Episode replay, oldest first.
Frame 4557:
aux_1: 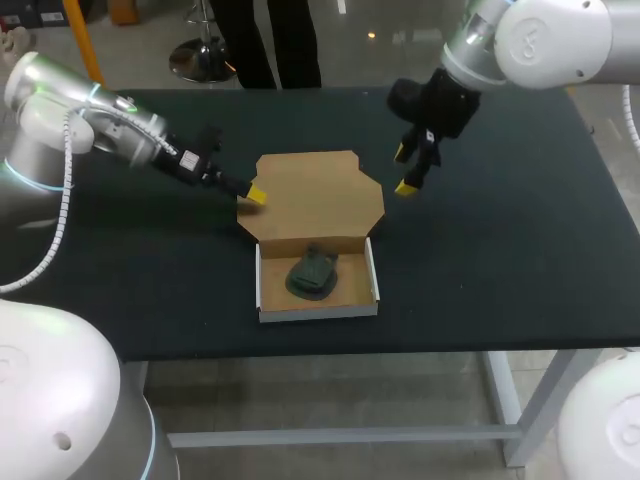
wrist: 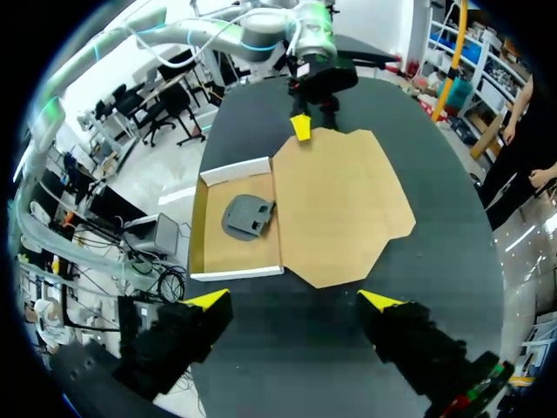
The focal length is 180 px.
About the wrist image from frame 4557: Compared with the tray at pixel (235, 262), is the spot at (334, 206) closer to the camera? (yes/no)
Yes.
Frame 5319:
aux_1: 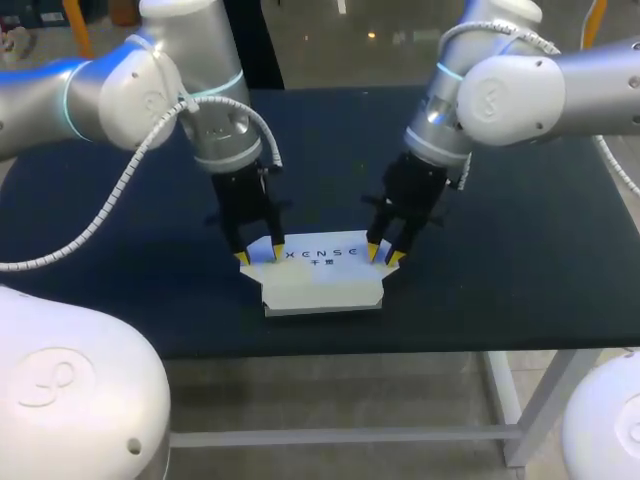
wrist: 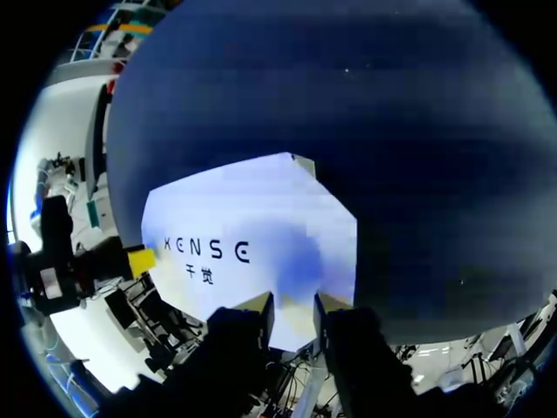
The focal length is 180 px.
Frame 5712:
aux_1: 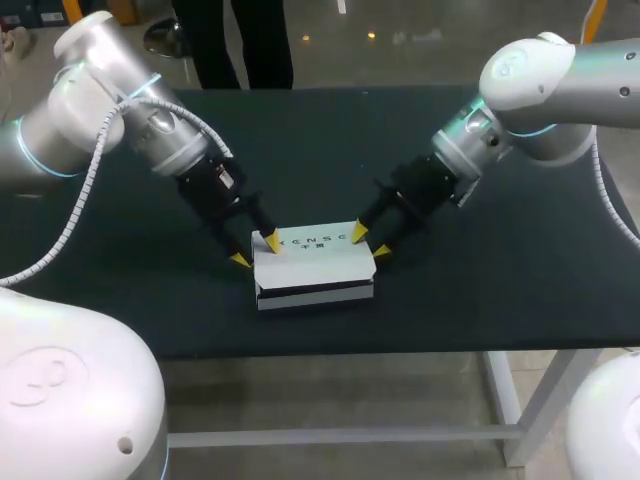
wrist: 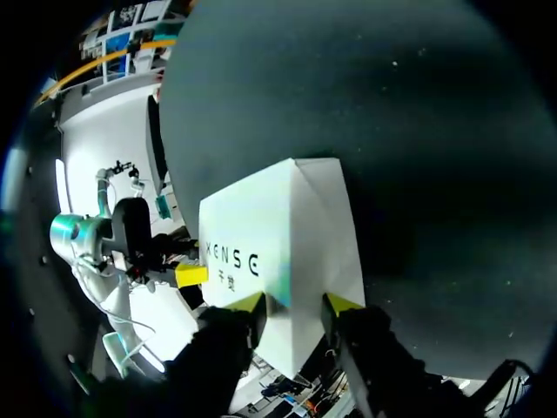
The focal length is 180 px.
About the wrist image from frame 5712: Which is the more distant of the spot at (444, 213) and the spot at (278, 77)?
The spot at (278, 77).
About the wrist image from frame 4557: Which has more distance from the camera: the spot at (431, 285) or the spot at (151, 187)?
The spot at (151, 187).
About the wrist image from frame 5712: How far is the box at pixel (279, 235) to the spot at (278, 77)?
5.1 inches.
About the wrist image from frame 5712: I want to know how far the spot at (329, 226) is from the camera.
4.1 inches.
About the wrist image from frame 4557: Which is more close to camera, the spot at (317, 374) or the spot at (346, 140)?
The spot at (317, 374).
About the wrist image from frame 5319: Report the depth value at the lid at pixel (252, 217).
4.8 inches.
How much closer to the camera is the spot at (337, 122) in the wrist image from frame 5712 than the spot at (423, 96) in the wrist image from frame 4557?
55.6 inches.
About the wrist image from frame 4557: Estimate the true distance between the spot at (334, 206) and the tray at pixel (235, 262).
7.0 inches.
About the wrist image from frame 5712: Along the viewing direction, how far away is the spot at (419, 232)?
3.6 inches.
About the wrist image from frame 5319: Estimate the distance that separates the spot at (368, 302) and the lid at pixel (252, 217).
5.3 inches.
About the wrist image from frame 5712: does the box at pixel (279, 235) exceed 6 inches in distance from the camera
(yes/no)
No.
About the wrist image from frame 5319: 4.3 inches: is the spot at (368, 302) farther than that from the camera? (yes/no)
Yes.
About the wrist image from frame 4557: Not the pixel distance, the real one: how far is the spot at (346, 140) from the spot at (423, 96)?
104.0 inches.
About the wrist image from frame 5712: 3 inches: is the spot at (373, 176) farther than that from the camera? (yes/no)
Yes.
